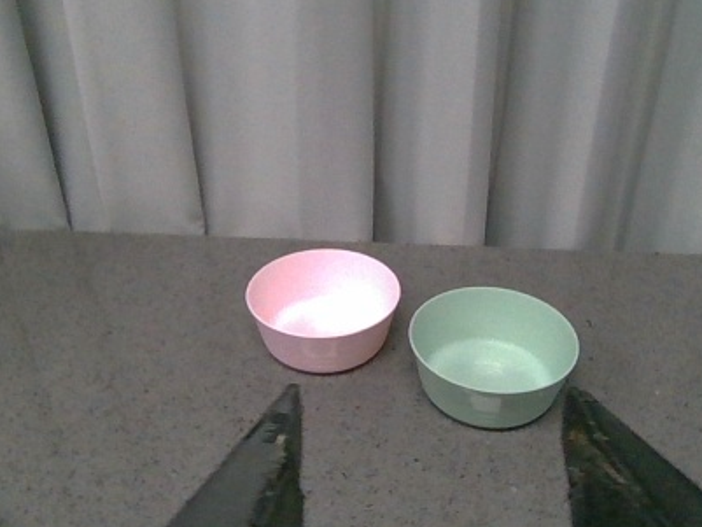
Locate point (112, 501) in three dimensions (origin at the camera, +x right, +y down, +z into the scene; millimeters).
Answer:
(-149, 149, 439)

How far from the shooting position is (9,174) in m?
0.700

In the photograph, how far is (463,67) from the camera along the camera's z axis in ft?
1.997

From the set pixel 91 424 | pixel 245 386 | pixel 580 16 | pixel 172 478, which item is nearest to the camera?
pixel 172 478

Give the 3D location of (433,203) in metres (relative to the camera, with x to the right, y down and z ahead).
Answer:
(0.082, -0.060, 0.693)

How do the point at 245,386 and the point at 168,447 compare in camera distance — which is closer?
the point at 168,447

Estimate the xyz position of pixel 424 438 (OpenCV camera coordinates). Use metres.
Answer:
(0.050, 0.119, 0.476)

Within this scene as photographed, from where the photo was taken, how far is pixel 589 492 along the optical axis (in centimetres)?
8.8

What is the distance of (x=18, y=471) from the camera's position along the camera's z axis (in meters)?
0.460

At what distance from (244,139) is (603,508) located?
2.027 ft

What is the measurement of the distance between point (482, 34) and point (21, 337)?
0.464 metres

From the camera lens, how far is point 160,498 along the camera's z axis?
0.440 metres

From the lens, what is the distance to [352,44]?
60.7cm

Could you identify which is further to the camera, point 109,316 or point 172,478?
point 109,316

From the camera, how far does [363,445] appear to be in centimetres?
47.3

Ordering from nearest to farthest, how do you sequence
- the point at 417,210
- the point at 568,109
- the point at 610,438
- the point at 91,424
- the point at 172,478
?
the point at 610,438
the point at 172,478
the point at 91,424
the point at 568,109
the point at 417,210

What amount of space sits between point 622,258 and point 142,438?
1.552 ft

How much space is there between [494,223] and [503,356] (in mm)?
219

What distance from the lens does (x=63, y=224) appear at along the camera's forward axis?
74.9 cm

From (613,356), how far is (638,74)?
27.0 cm

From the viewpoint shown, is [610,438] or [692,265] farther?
[692,265]

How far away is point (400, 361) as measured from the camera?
21.55 inches

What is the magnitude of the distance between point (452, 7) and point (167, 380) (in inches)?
15.10
